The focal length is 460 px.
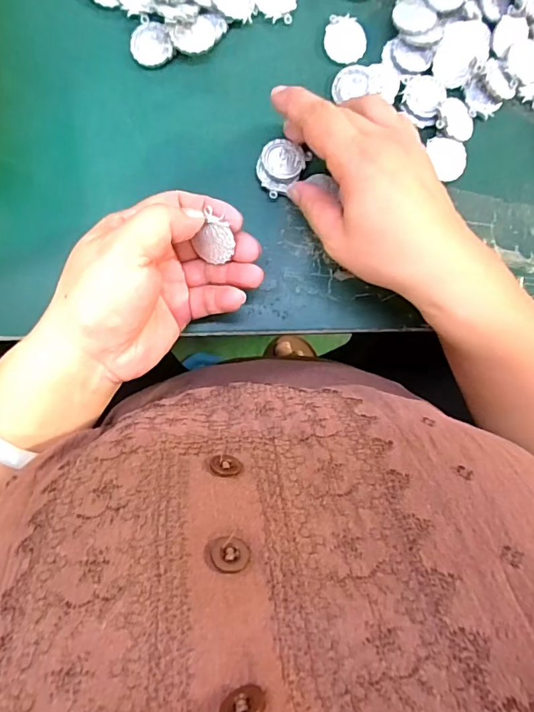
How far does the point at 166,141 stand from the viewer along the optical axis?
0.964 ft

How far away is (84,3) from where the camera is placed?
289mm

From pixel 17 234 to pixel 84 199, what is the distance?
4.6 cm

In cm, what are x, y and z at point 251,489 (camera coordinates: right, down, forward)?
(-0.6, 5.0, 17.3)

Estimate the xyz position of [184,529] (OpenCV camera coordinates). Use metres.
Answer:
(-0.028, 0.059, 0.157)

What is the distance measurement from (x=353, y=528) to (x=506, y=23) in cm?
33.4

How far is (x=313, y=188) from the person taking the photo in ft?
0.901

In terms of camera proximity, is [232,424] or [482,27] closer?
[232,424]

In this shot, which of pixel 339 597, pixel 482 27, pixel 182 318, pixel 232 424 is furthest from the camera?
pixel 482 27

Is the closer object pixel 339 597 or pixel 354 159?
pixel 339 597

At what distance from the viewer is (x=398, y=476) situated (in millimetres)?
179

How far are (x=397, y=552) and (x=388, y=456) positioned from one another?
4.0cm

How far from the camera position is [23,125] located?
28.8 centimetres

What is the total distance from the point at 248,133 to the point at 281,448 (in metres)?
0.210

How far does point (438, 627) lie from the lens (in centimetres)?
14.1

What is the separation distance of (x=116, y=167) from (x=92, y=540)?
0.231 meters

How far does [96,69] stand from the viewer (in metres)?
0.291

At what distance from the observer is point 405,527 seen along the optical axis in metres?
0.164

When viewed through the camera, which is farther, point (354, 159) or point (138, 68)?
point (138, 68)

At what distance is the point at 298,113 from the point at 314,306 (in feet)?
0.369

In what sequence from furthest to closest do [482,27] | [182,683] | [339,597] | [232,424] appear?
[482,27]
[232,424]
[339,597]
[182,683]

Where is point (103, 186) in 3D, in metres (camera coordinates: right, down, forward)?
(-0.104, -0.108, 0.293)

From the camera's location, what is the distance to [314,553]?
0.519ft
